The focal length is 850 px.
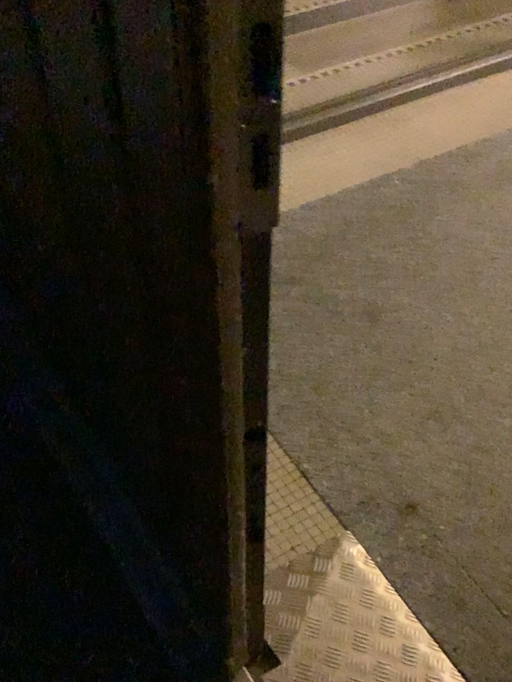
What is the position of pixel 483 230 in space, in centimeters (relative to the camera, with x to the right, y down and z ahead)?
(60, -29, 224)

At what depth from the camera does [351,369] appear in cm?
189

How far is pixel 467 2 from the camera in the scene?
323cm

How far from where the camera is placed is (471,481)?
167cm

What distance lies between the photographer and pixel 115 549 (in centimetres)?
149

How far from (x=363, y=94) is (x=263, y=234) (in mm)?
2134

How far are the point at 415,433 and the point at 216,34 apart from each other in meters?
1.31

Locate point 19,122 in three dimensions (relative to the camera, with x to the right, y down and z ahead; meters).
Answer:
(-0.30, -0.28, 1.11)

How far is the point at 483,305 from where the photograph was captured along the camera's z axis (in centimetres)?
203

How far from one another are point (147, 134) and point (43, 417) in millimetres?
1082

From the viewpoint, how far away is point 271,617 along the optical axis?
4.70 ft

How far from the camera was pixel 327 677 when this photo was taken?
1.36 metres

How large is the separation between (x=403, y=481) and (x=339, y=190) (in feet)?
3.20

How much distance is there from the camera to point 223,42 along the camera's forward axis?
57 cm

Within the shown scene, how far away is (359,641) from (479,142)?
165cm

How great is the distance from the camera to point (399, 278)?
2102mm

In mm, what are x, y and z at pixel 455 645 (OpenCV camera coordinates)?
(344, 525, 1418)
